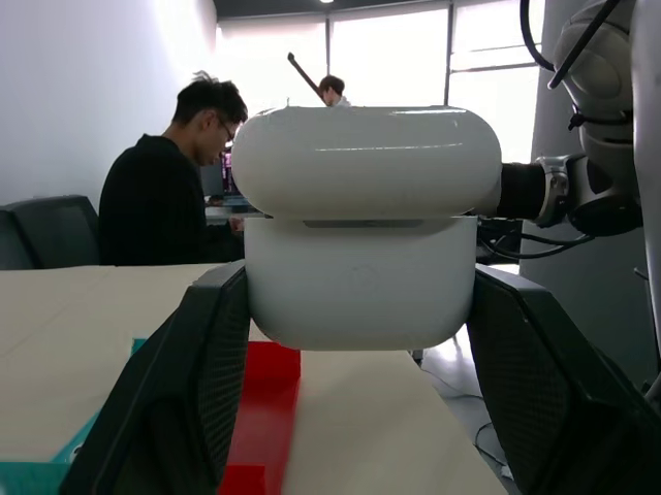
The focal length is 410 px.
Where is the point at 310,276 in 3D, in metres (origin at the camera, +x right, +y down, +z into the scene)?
(-0.004, 0.006, 0.085)

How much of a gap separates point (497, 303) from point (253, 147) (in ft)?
0.183

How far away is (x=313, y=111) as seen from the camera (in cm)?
7.8

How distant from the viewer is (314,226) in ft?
0.275

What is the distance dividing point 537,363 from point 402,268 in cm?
3.0

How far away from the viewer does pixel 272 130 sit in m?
0.076

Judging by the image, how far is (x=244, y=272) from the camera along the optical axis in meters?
0.090

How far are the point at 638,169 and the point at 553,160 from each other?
129mm

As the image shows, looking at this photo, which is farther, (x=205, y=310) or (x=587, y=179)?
(x=587, y=179)

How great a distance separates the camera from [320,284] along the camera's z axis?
0.085 meters

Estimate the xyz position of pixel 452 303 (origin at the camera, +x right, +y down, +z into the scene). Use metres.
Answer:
(0.026, 0.011, 0.085)

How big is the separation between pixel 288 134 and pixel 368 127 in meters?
0.015

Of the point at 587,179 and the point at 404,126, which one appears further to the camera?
the point at 587,179

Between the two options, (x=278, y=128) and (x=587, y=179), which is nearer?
(x=278, y=128)

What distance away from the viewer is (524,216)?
15.65 inches

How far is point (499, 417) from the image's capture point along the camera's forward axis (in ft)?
0.254

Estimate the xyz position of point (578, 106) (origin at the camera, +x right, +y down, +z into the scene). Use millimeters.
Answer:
(197, -113, 318)

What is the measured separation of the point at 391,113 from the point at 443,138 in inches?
0.42

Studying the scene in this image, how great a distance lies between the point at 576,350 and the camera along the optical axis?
6.3 cm

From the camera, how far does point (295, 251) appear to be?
0.084m
